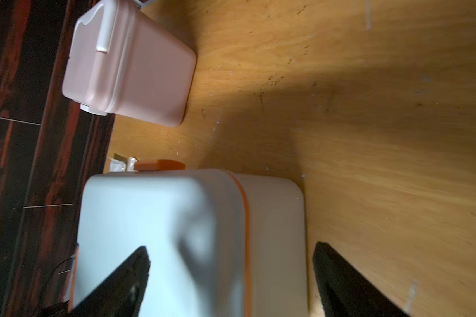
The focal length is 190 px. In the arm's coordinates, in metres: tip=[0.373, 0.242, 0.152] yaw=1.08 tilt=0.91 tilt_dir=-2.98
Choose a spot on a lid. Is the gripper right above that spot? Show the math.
Lid: at (194, 263)
Going straight down, the gripper lands at: (310, 221)
Gap right in the image ≈ -0.028 m
Gap up in the image ≈ -0.011 m
Image right, in the arm's axes = (cos(yaw), sin(yaw)) = (cos(1.08), sin(1.08)) = (0.471, 0.882)
Image up, in the arm's axes = (-sin(yaw), cos(yaw)) = (-0.882, 0.471)
Move = gap right × image right + gap up × image up = -0.028 × (0.471, 0.882) + (-0.011) × (-0.882, 0.471) = (-0.003, -0.030) m
Goal = tip + move = (0.373, 0.242) + (-0.003, -0.030) = (0.370, 0.212) m
Distance to move = √((-0.003)² + (-0.030)²) = 0.030 m
Lined up (within 0.02 m)? 0.030 ≥ 0.02, so no
